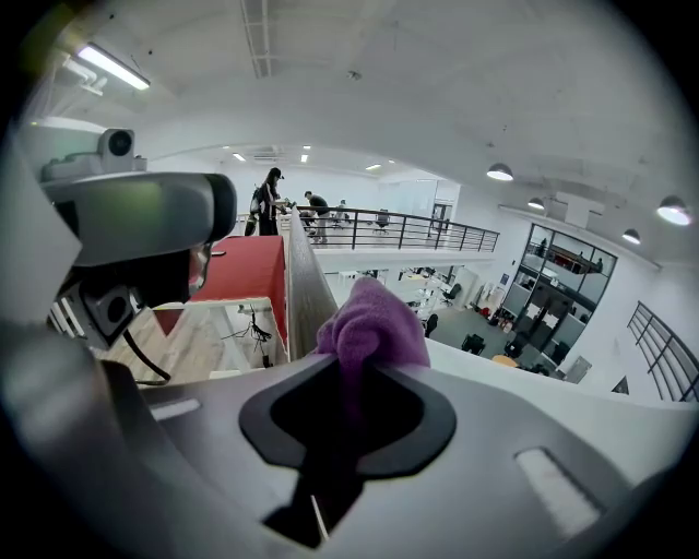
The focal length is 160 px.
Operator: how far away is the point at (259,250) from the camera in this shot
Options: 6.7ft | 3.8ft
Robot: 3.8ft
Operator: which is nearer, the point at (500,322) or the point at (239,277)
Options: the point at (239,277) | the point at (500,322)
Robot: the point at (239,277)
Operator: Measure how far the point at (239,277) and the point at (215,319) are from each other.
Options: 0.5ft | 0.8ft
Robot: 0.8ft
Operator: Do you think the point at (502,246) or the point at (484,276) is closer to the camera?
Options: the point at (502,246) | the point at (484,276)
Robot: the point at (502,246)
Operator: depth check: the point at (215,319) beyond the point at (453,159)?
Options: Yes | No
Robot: No
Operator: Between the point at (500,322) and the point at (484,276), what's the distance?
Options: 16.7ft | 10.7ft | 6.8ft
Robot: 6.8ft
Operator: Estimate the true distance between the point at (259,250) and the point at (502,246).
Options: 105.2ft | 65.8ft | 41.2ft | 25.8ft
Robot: 25.8ft
